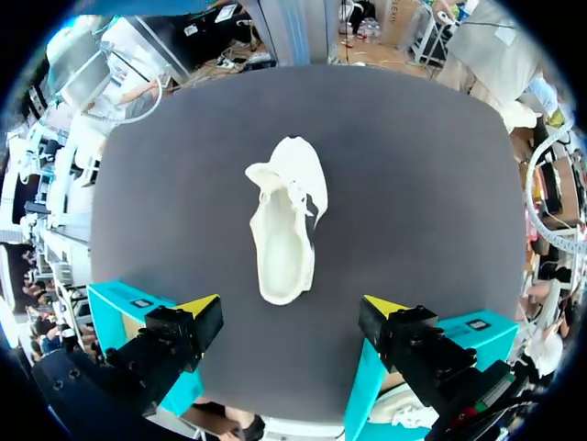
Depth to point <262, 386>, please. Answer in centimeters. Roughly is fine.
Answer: about 35 centimeters
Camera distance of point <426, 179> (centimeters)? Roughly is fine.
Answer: about 33 centimeters
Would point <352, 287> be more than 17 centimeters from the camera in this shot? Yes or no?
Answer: yes
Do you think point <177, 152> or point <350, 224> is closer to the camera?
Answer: point <350, 224>
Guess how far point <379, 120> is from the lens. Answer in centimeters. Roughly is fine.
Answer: about 36 centimeters
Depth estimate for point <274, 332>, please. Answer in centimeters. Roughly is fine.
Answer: about 36 centimeters
